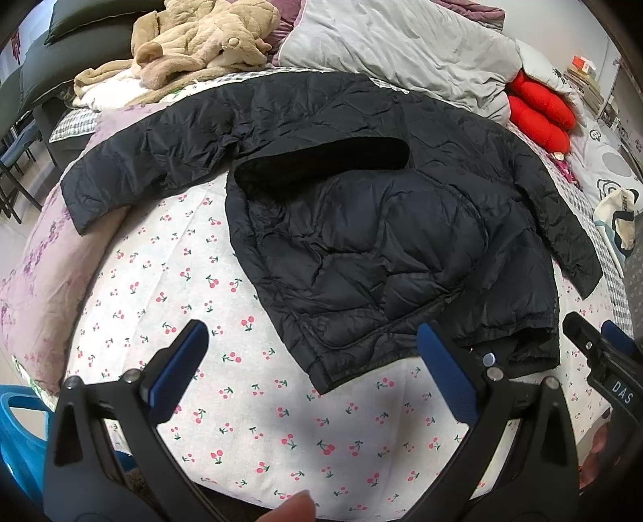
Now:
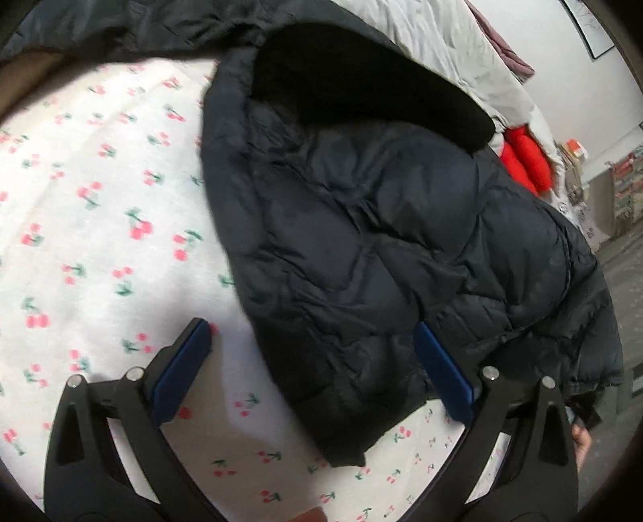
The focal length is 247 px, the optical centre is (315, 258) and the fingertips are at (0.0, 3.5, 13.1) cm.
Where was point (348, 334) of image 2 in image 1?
[312, 312]
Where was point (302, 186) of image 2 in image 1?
[286, 241]
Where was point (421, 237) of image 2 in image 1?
[351, 248]
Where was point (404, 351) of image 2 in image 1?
[361, 319]
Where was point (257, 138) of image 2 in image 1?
[256, 224]
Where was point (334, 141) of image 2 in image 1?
[298, 208]
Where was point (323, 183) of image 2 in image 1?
[299, 234]
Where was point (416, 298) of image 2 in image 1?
[362, 286]
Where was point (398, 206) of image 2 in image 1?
[332, 235]
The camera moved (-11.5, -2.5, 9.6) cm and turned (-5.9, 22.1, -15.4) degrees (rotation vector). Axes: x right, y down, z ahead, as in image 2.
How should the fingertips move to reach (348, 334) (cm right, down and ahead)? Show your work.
Match in image 1: (312, 312)
Lens distortion: small
With the camera's turn undone = (312, 312) rotated by (5.9, -22.1, 15.4) degrees = (201, 273)
Shift in x = 201 - 348 = -147 px
Pixels from centre = 201 - 315 = -114 px
Depth = (focal length · move right - pixels from centre · move ahead) / shift = (247 · (-11.5) - (-114) · 9.6) / (-147) = (-2840.5 - (-1094.4)) / (-147) = -1746.1 / (-147) = 11.9 cm
Right of the camera ≈ 1.7 cm
Down from the camera ≈ 3.8 cm
From the fingertips = (right, down, depth) - fingertips = (1.7, 3.8, 11.9) - (0.0, 3.5, 13.1) = (1.7, 0.3, -1.2) cm
Between the fingers? yes
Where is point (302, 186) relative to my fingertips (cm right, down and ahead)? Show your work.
Match in image 1: (286, 241)
Lens distortion: small
With the camera's turn undone = (286, 241) rotated by (5.9, -22.1, 15.4) degrees = (190, 189)
Shift in x = 190 - 302 = -112 px
Pixels from centre = 190 - 315 = -125 px
Depth = (focal length · move right - pixels from centre · move ahead) / shift = (247 · (-11.5) - (-125) · 9.6) / (-112) = (-2840.5 - (-1200)) / (-112) = -1640.5 / (-112) = 14.6 cm
Right of the camera = (x - centre x) · depth / focal length = (302 - 315) · 14.6 / 247 = -0.8 cm
Down from the camera = (y - centre y) · depth / focal length = (186 - 258) · 14.6 / 247 = -4.3 cm
From the fingertips = (right, down, depth) - fingertips = (-0.8, -4.3, 14.6) - (0.0, 3.5, 13.1) = (-0.8, -7.8, 1.5) cm
Between the fingers? no
